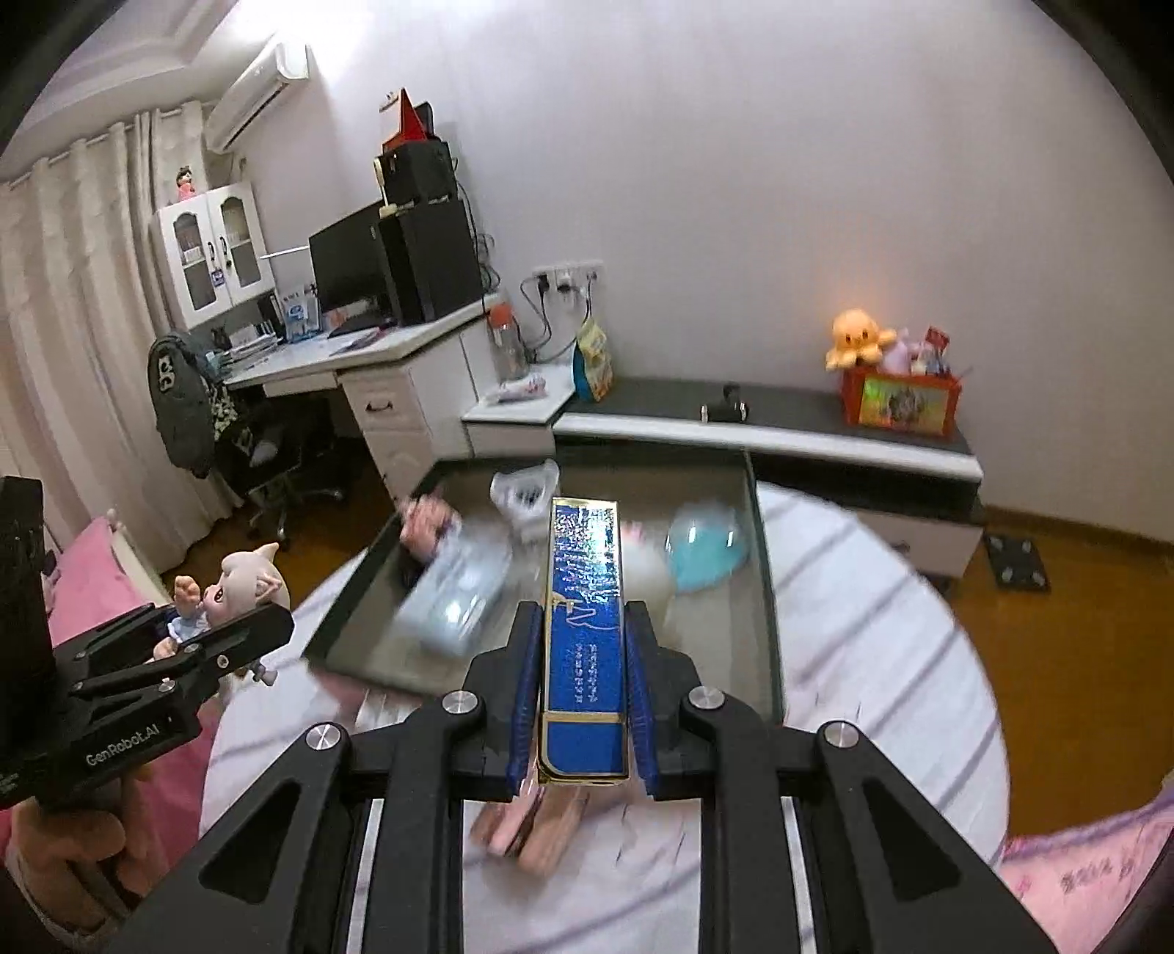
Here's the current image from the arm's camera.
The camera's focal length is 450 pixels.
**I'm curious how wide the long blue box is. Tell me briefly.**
Around 1.8 cm across.

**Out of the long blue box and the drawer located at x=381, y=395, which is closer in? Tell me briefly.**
The nearer one is the long blue box.

